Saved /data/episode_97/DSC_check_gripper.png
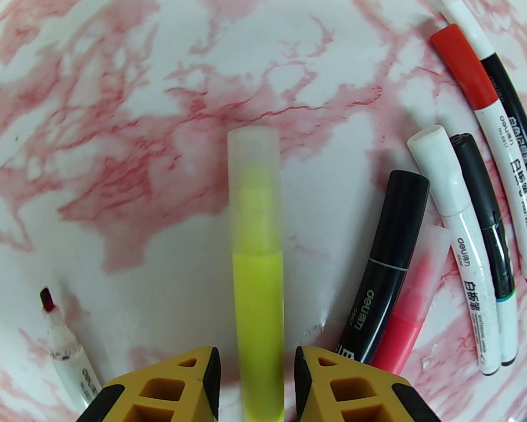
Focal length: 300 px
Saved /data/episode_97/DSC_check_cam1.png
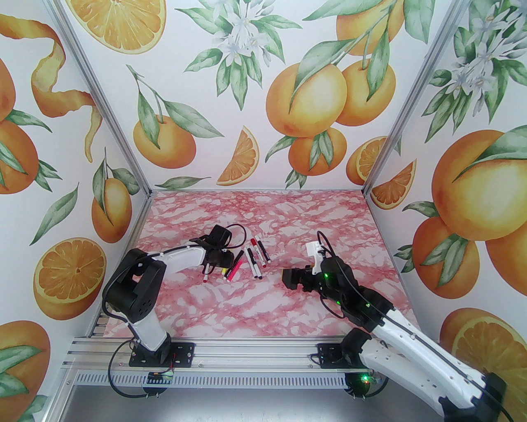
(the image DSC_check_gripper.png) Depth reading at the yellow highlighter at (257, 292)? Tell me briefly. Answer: 83 mm or so.
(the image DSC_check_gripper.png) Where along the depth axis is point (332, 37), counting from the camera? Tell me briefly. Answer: Estimated at 93 mm.
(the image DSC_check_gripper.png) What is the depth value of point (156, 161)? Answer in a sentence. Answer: I'd estimate 89 mm.
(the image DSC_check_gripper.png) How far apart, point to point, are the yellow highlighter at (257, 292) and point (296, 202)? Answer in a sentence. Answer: The distance is about 31 mm.
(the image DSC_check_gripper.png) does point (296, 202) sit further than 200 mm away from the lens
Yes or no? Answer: no
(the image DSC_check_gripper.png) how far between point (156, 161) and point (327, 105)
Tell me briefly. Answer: Looks like 59 mm.
